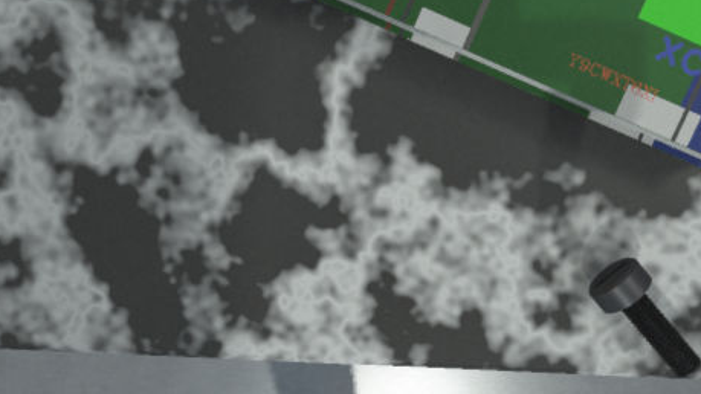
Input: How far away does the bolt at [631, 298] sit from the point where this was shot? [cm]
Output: Roughly 18.2 centimeters.
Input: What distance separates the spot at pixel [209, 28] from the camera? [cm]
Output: Roughly 19.7 centimeters.
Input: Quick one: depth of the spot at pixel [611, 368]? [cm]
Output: Roughly 19.9 centimeters.
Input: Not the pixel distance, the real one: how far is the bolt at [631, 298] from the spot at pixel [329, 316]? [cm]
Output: Roughly 7.9 centimeters.
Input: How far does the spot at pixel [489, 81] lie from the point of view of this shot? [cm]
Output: Roughly 19.5 centimeters.
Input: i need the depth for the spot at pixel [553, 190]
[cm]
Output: Roughly 19.6 centimeters.
